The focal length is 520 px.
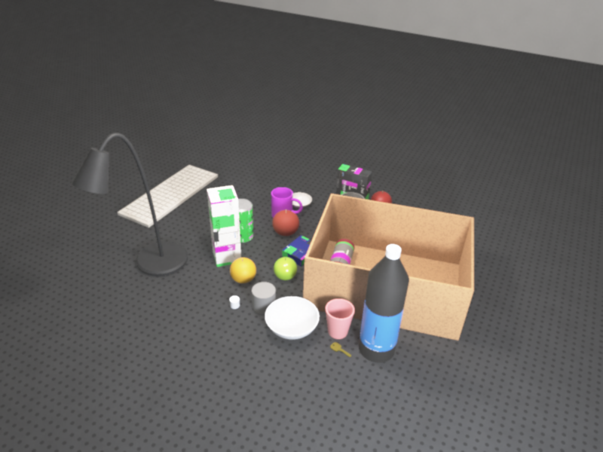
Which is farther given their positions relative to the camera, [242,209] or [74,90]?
[74,90]

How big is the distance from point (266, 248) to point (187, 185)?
16.95 inches

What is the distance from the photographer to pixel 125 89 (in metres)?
2.505

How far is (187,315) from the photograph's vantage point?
1334mm

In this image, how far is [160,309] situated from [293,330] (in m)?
0.350

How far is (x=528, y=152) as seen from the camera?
2.099 meters

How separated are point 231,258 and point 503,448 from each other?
829 mm

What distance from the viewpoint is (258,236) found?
5.275 ft

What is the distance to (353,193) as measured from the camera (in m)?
1.616

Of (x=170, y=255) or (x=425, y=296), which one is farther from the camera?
(x=170, y=255)

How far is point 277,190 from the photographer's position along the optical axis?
1.682 m

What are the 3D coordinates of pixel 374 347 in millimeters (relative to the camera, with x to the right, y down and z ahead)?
(170, 281, 1201)

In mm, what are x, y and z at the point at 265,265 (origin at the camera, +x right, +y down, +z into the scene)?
(-103, 114, 1498)

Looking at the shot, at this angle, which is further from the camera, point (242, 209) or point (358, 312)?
point (242, 209)

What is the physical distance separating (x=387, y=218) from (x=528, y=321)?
45.8 centimetres

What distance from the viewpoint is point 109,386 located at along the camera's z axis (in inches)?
45.52

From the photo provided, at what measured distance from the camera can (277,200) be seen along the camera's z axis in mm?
1635
